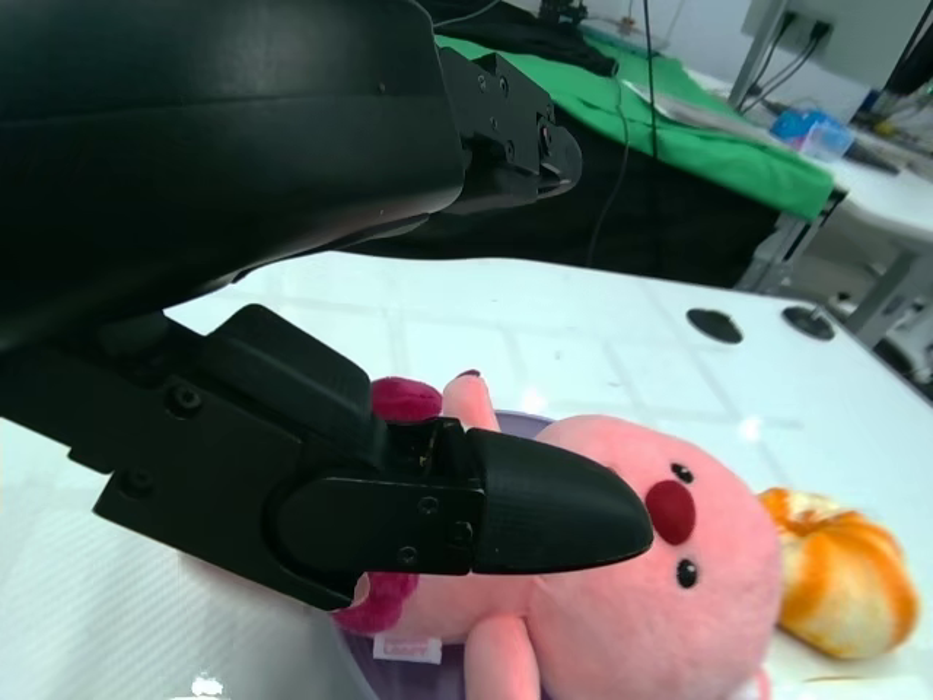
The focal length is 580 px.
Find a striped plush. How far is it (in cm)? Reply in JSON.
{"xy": [838, 584], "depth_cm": 29.6}
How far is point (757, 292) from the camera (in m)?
0.972
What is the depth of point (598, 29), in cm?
133.9
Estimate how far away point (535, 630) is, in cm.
19.5
